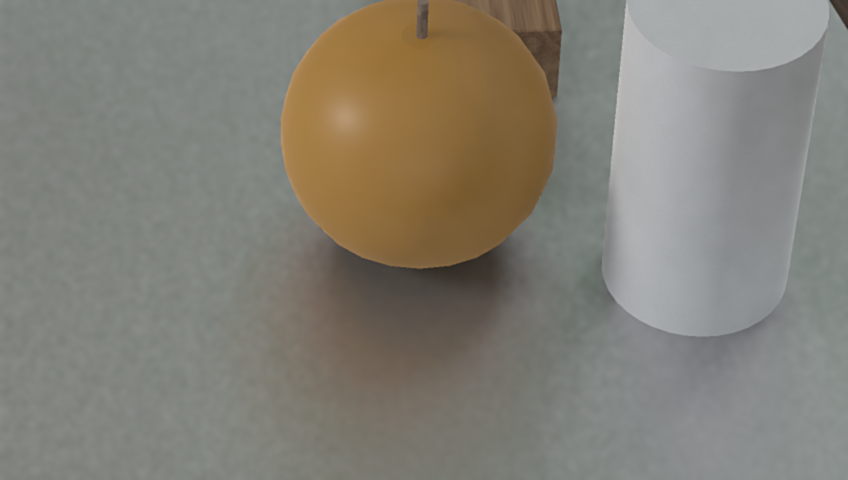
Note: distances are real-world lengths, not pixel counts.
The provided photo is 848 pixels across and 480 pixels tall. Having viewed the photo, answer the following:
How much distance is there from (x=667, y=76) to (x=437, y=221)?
65 millimetres

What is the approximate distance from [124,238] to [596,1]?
0.147 metres

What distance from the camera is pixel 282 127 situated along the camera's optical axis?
0.664m

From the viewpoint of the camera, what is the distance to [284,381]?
65.4cm

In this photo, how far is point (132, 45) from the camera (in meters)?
0.735

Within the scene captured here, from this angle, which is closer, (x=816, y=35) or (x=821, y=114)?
(x=816, y=35)

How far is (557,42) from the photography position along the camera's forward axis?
711 mm

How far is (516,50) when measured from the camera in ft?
2.157

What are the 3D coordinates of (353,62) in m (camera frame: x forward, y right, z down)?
(0.648, -0.016, -0.040)

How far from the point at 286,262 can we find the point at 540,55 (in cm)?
8.6

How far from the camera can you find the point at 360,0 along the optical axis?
749 mm

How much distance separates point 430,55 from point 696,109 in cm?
6.4

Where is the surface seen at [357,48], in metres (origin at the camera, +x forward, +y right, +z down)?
(0.650, -0.015, -0.043)

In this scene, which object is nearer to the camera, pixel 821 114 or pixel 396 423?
pixel 396 423

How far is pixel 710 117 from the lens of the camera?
619mm

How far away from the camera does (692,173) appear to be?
632mm

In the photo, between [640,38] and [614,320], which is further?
[614,320]

